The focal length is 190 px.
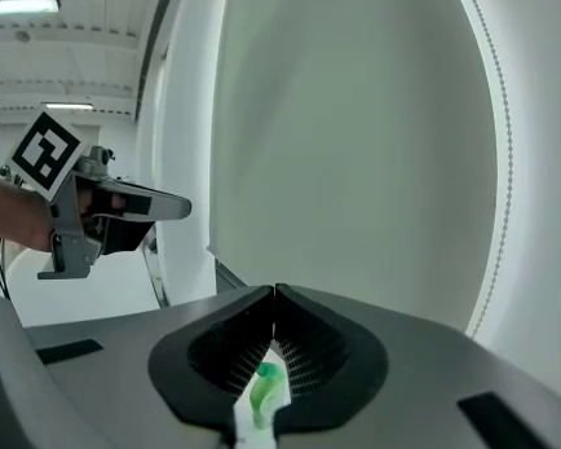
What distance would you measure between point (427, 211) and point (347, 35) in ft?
1.029

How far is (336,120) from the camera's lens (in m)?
0.290

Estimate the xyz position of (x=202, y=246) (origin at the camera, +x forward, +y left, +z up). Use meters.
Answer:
(0.788, 0.324, -0.098)

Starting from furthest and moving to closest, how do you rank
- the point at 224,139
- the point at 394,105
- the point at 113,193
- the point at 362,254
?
1. the point at 224,139
2. the point at 362,254
3. the point at 394,105
4. the point at 113,193

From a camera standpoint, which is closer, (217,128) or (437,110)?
(437,110)

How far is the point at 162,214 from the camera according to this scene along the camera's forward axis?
187 millimetres

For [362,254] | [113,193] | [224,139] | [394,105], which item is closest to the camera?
[113,193]

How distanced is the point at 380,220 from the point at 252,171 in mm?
342

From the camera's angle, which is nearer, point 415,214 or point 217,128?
point 415,214

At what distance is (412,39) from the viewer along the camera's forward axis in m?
0.165

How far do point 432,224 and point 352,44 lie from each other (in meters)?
0.306

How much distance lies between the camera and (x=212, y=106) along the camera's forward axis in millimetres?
671

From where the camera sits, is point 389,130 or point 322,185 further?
point 322,185

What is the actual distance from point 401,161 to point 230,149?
19.49 inches

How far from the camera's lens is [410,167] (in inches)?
8.78

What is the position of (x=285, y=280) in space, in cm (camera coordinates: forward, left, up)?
(45.1, -1.1, -12.8)

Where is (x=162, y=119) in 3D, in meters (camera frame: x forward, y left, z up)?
(0.588, 0.447, 0.378)

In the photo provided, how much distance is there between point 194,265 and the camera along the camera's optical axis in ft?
2.577

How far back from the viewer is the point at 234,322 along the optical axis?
8.1cm

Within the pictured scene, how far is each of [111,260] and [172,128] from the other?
79.1cm

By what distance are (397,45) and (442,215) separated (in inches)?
9.57

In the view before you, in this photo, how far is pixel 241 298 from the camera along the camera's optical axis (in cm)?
9.8

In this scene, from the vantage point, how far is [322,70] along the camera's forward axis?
286 mm
